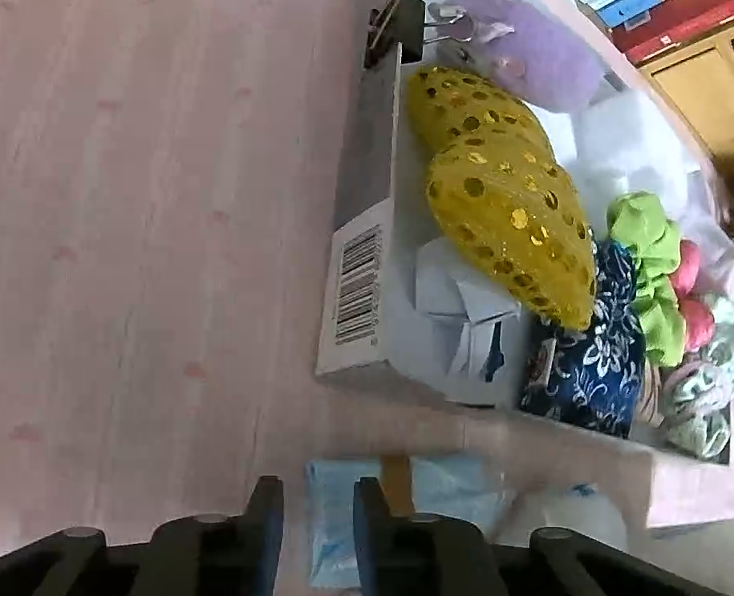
In the depth comparison of the navy floral pouch at pixel [584, 356] and the green scrunchie at pixel [649, 242], the closer one is the navy floral pouch.
From the lens, the white box at pixel [360, 259] is about 0.182 m away.
The segment joining the purple pompom at pixel [528, 50] and the white box at pixel [360, 259] has a length of 0.109 m.
The purple pompom at pixel [528, 50] is at a depth of 0.210 m.
The estimated depth of the light blue tissue packet at pixel [449, 483] from the camera is 0.201 m.
The estimated depth of pixel [717, 334] from the camera is 0.300 m.
